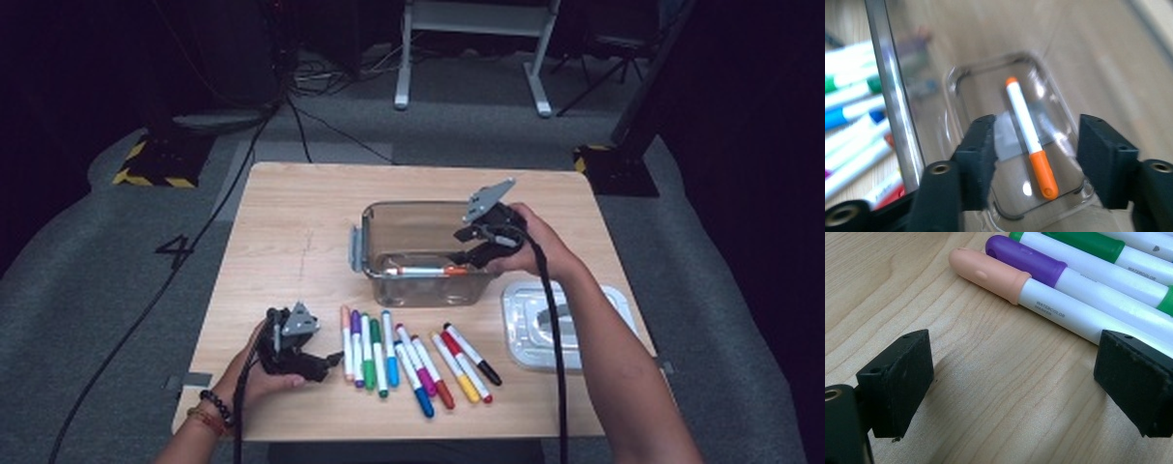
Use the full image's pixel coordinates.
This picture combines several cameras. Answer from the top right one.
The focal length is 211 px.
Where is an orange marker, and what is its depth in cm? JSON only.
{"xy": [1027, 131], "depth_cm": 22.1}
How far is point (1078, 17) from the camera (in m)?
0.307
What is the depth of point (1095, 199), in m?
0.219
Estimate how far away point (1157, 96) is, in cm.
27.4
